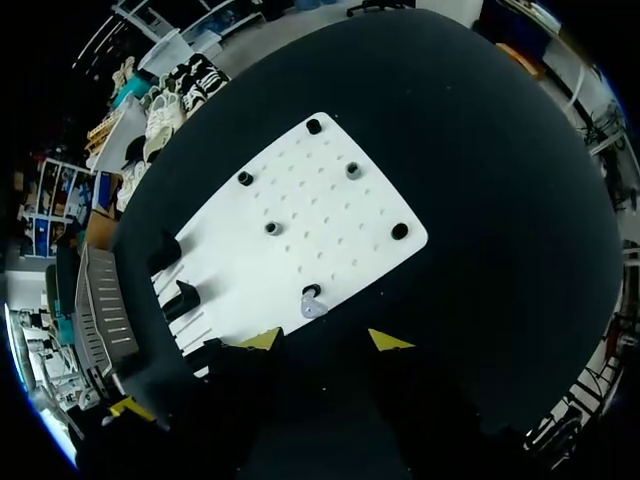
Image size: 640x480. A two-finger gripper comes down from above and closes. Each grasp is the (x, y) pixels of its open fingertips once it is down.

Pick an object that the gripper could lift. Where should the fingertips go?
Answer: [[188, 257], [197, 333]]

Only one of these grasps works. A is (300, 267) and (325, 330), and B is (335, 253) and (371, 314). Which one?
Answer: A

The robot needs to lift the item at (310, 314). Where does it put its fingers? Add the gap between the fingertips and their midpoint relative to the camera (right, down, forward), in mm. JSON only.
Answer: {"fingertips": [[296, 325], [341, 271]], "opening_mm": 57, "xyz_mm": [-5, 38, 157]}

